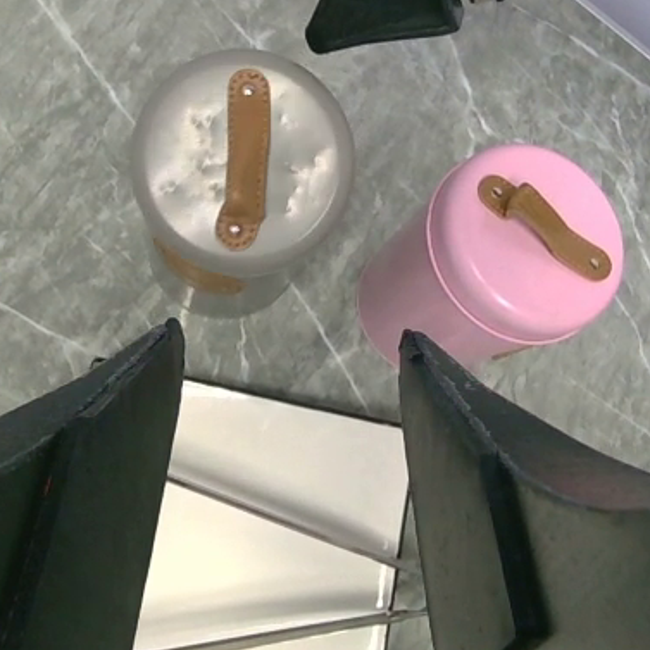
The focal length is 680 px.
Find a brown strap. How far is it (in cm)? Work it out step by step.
Position in the image: (512, 202)
Edge pixels: (485, 178), (609, 271)
Span in the image = √((609 - 485)² + (271 - 178)²) = 155 px
Real span ≈ 8.1 cm
Distance = focal length × real span / span in the image = 680 × 8.1 / 155 = 35.5 cm
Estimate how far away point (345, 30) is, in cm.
31.8
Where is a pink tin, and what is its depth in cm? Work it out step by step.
Position in the image: (469, 276)
Edge pixels: (428, 207), (560, 339)
Span in the image = √((560 - 428)² + (339 - 207)²) = 187 px
Real span ≈ 9.5 cm
Distance = focal length × real span / span in the image = 680 × 9.5 / 187 = 34.5 cm
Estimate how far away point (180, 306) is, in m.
0.459
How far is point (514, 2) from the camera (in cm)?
60.9
